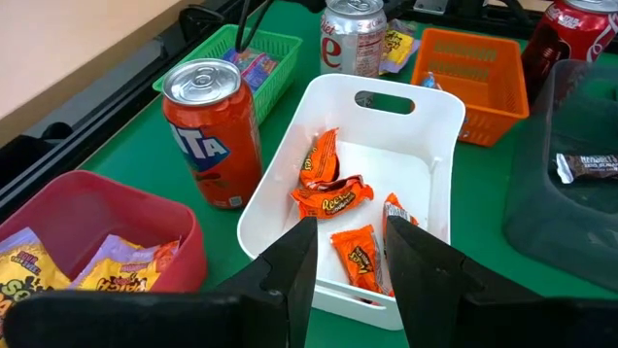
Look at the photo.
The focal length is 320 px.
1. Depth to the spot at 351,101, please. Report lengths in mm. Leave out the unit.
309
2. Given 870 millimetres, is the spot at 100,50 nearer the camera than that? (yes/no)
Yes.
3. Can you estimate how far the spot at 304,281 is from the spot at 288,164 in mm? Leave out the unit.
191
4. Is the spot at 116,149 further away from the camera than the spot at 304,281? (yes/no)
Yes.
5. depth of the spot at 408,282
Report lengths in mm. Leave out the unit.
81
